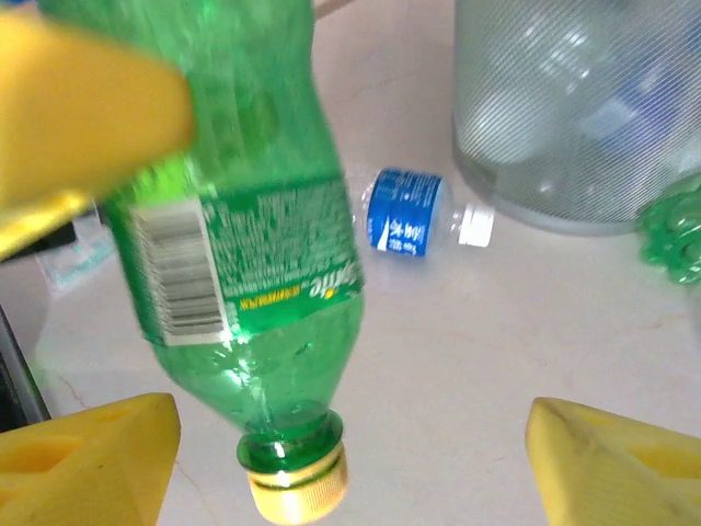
Query: Tell me which of the spot at pixel <117, 103> and the spot at pixel <434, 317> is more distant from the lens.
Result: The spot at pixel <434, 317>
Query: What distance separates the spot at pixel <177, 228> from the camera?
Result: Around 87 mm
Query: Does the spot at pixel <455, 349> appear closer to the camera than the spot at pixel <78, 435> in this picture?
Result: No
Query: How far back from the lens is the spot at pixel <191, 228>?
Result: Around 87 mm
Query: distance from camera to the spot at pixel <94, 136>?
Result: Around 72 mm
Query: If you measured straight from the spot at pixel <434, 317> to the spot at pixel <191, 228> with a ruler, what would you get?
Result: Around 253 mm
